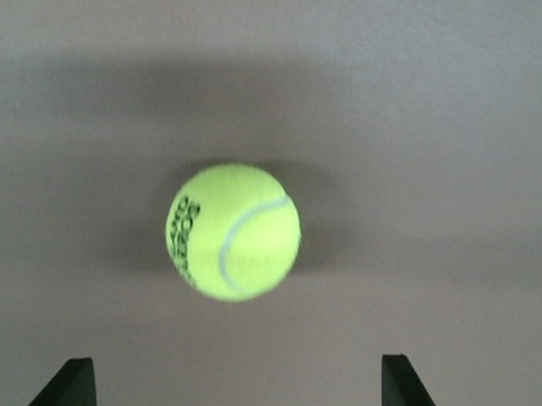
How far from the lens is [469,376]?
0.289 metres

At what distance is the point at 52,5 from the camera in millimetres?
247

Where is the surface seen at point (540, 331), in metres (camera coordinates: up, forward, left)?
(-0.073, 0.279, -0.154)

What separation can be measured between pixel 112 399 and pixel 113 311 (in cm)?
6.1

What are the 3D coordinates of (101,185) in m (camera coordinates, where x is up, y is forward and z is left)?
(0.010, 0.271, 0.095)

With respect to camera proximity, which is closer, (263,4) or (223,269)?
(223,269)

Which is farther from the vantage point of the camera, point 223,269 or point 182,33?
point 182,33

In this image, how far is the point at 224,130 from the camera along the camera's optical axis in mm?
259

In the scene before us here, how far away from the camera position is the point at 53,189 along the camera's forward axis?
0.273m

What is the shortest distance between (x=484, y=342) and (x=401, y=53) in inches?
6.75

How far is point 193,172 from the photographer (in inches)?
10.44

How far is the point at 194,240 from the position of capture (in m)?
0.212

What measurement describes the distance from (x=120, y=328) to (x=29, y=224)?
0.081 meters

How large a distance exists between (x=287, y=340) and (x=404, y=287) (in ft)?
0.245

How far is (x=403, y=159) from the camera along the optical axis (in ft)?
0.845

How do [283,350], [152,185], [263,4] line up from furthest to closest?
[283,350] > [152,185] > [263,4]

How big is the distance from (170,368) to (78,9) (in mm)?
211

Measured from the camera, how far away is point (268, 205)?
218 millimetres

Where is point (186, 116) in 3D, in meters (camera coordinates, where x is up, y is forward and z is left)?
(0.046, 0.258, 0.045)

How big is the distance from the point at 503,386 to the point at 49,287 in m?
0.276

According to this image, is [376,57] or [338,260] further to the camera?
[338,260]

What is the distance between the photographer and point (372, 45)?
0.799 ft

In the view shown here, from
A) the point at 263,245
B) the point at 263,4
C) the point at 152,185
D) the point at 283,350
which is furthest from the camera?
the point at 283,350
